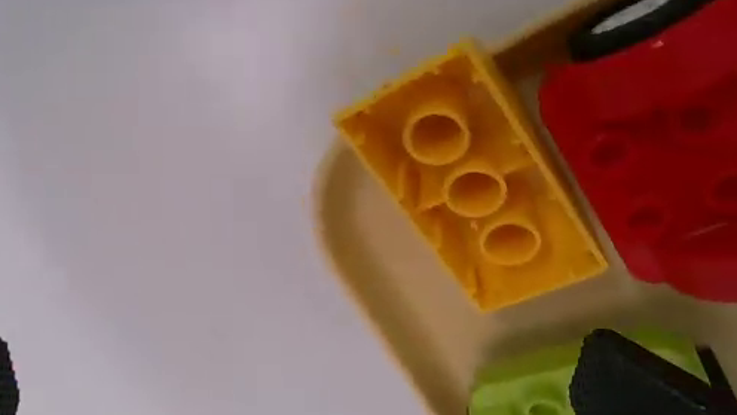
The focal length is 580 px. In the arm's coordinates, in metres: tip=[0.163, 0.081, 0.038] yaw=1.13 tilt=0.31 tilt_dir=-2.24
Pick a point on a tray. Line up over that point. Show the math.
Tray: pixel (366, 237)
Where the gripper would land: (371, 189)
Offset right in the image ≈ -0.001 m
Offset up in the image ≈ -0.015 m
Image right, in the arm's axes = (cos(yaw), sin(yaw)) = (cos(1.13), sin(1.13)) = (0.427, 0.904)
Image up, in the arm's axes = (-sin(yaw), cos(yaw)) = (-0.904, 0.427)
Move = offset right × image right + offset up × image up = -0.001 × (0.427, 0.904) + (-0.015) × (-0.904, 0.427) = (0.013, -0.007) m
New position = tip + move = (0.163, 0.081) + (0.013, -0.007) = (0.176, 0.074) m
Length of the move = √(0.013² + (-0.007)²) = 0.015 m
Already lined up (within 0.02 m)? 0.015 < 0.02, so yes
